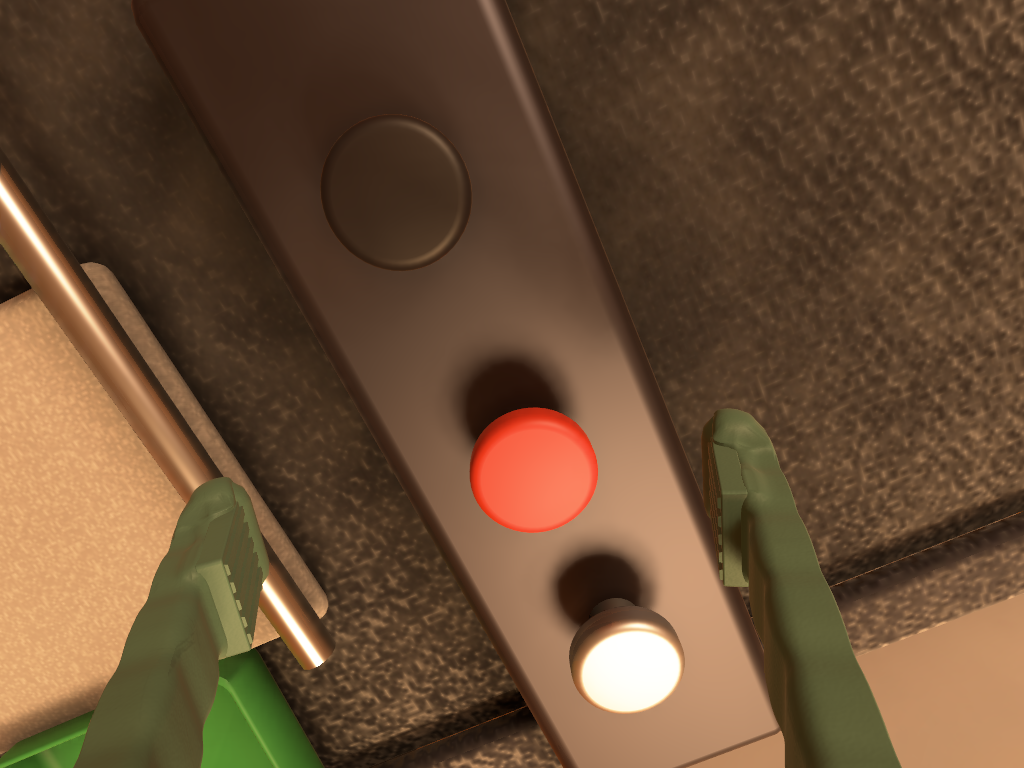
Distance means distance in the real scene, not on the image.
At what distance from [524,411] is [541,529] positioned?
0.042 meters

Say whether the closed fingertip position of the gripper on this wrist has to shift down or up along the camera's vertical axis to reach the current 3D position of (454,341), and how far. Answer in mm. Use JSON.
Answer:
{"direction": "up", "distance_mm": 46}

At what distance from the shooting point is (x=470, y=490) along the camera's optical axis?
237 mm

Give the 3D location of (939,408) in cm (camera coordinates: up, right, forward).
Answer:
(-1.1, 19.3, 27.3)

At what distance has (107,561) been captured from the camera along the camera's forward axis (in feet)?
0.859

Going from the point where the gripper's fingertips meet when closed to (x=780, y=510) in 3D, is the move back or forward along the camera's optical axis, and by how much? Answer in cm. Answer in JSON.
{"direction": "back", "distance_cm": 4.7}

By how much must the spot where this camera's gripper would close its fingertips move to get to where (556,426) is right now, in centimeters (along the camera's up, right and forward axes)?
(1.7, 2.3, 2.5)

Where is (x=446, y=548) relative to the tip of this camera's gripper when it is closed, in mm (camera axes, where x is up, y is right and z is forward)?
(-35, -18, 72)

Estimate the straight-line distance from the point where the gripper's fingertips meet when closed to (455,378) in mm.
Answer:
60

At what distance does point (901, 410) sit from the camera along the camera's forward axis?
0.273 m

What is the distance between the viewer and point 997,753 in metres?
0.591

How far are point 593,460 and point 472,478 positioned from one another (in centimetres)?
4.1

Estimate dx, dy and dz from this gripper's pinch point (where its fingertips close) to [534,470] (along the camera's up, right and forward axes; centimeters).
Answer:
(0.2, 1.6, 2.8)

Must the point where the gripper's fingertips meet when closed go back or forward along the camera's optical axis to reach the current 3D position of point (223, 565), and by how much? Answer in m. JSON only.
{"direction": "back", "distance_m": 0.040}

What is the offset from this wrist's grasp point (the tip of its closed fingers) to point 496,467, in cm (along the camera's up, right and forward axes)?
(0.3, 0.4, 2.7)

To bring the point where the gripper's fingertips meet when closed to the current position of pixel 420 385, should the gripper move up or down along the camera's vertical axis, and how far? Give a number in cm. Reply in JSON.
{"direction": "up", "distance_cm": 3.1}

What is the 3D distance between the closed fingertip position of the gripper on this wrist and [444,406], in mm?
59

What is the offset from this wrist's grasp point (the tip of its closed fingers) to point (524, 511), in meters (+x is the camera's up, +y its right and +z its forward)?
(-0.012, 0.013, 0.033)

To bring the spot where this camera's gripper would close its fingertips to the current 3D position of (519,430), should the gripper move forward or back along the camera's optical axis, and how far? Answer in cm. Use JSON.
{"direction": "forward", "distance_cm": 2.4}

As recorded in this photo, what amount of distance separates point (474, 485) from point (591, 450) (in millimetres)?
41
